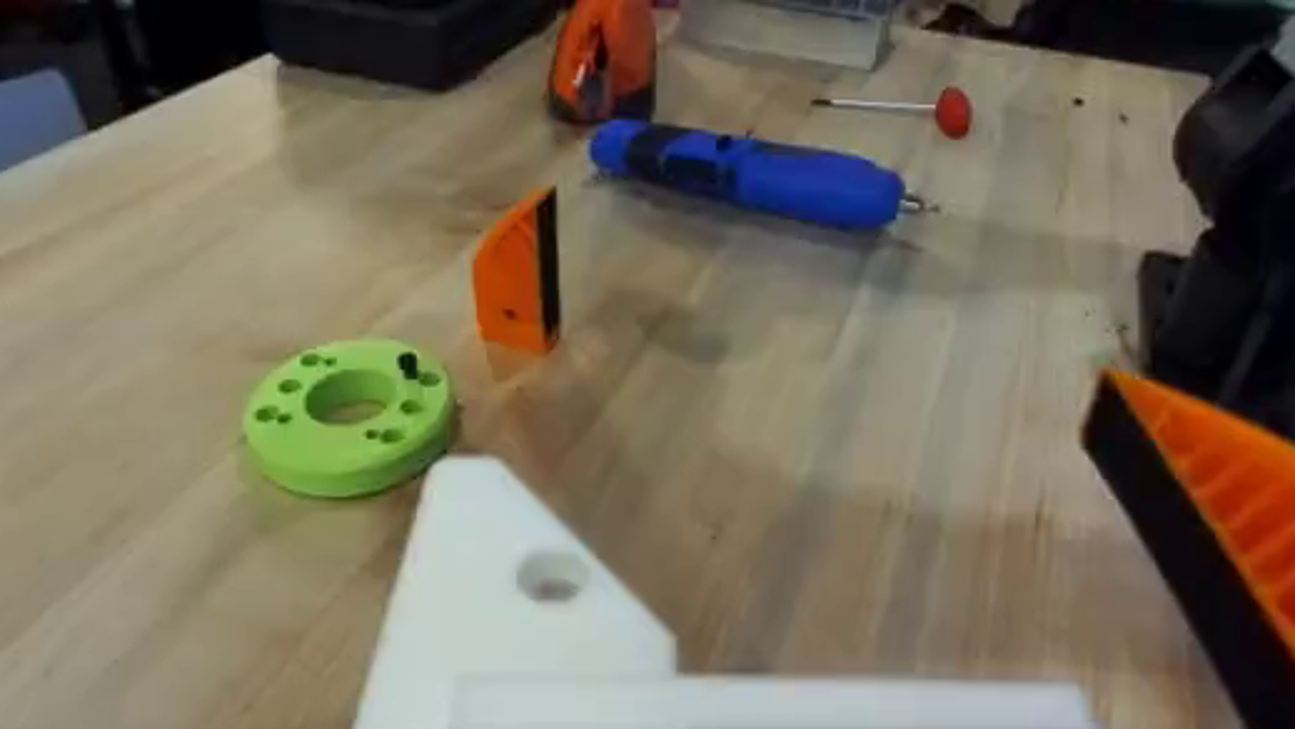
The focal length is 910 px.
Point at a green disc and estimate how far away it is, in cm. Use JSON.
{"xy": [353, 408], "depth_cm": 42.1}
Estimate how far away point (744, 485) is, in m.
0.40
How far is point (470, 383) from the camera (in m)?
0.44
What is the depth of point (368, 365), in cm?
41.8
